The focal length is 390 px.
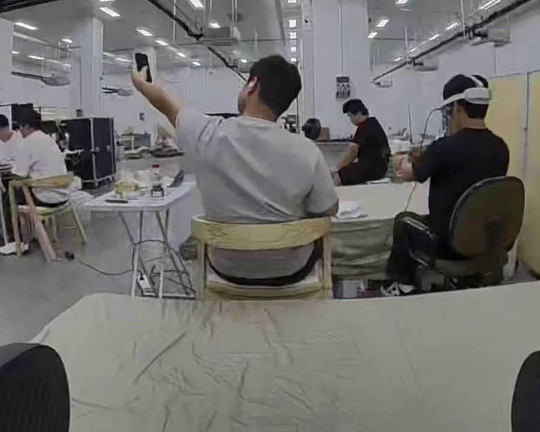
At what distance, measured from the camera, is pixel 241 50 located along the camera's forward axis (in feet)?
24.044

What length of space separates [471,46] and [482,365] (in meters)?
7.856

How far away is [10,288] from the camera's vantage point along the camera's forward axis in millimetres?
2410

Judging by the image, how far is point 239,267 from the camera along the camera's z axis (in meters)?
1.464

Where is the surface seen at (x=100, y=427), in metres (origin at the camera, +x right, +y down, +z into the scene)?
(-0.338, 0.433, 0.686)

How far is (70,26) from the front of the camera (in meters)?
6.540

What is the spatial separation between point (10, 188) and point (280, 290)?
8.862 feet

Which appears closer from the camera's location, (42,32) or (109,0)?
(109,0)

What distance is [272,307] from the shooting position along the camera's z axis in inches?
48.77

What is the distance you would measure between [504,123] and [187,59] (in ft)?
21.245

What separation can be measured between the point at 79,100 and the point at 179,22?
248.9 centimetres

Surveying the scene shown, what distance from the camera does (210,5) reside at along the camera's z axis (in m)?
6.845

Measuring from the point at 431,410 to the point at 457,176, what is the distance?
1215mm

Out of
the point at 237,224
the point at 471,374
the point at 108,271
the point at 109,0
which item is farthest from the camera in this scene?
the point at 109,0

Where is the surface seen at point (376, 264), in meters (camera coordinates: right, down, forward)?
(0.623, 0.297, 2.267)

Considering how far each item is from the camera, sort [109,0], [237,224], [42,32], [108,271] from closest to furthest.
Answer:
[237,224]
[108,271]
[109,0]
[42,32]

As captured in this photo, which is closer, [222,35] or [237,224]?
[237,224]

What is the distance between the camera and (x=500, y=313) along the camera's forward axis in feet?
3.416

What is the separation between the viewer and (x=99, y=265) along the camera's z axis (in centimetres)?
295.7

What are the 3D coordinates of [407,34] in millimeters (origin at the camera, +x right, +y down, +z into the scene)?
(2705, -3526, 6850)

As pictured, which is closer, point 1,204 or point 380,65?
point 1,204

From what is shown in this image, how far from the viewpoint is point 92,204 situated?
178.0 cm

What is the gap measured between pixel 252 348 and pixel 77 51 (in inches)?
295.58
